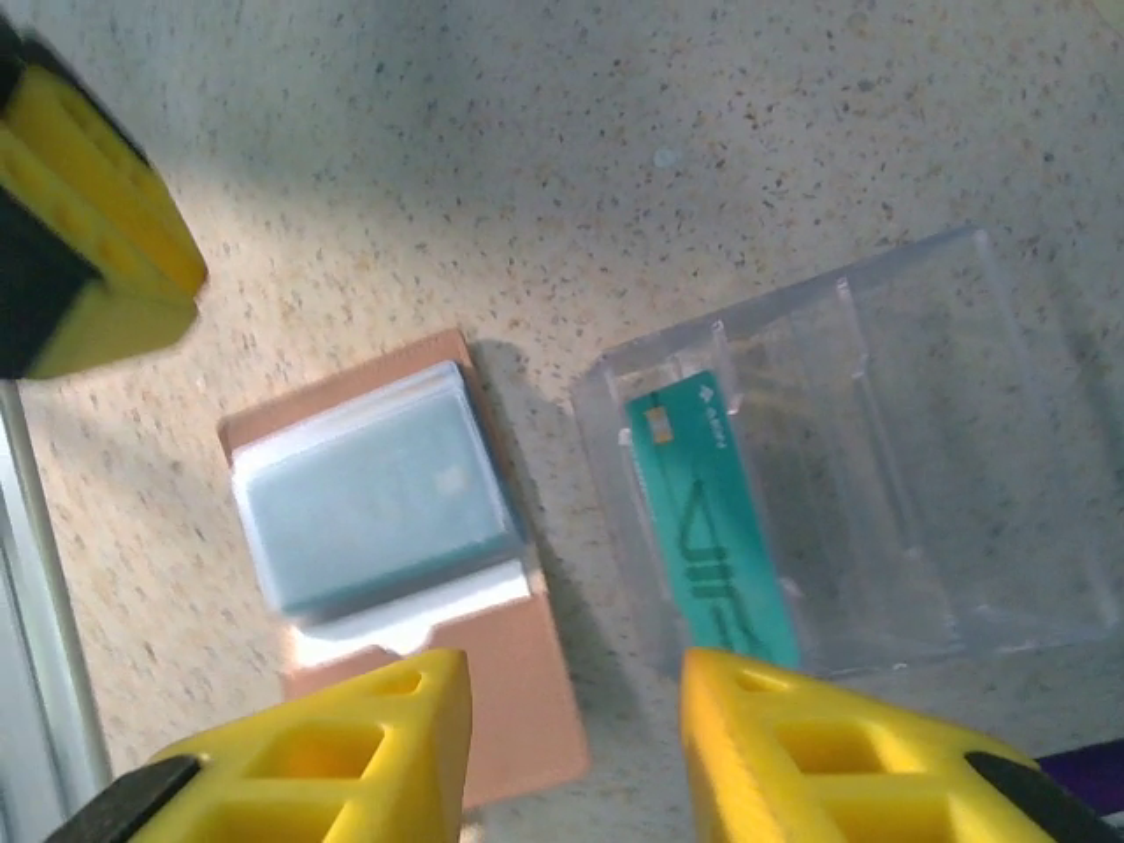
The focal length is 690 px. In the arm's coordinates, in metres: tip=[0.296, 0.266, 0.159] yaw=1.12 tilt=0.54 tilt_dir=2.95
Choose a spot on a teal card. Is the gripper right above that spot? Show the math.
Teal card: at (712, 527)
Where the gripper would land: (636, 552)
Error right in the image ≈ 0.024 m
Error up in the image ≈ 0.012 m
Image right, in the arm's axes = (cos(yaw), sin(yaw)) = (cos(1.12), sin(1.12)) = (0.436, 0.900)
Image up, in the arm's axes = (-sin(yaw), cos(yaw)) = (-0.900, 0.436)
Move = error right × image right + error up × image up = 0.024 × (0.436, 0.900) + 0.012 × (-0.900, 0.436) = (0.000, 0.027) m
Target = tip + move = (0.296, 0.266) + (0.000, 0.027) = (0.296, 0.293) m
Distance to move = √(0.000² + 0.027²) = 0.027 m
Lined up (within 0.02 m)? 0.027 ≥ 0.02, so no
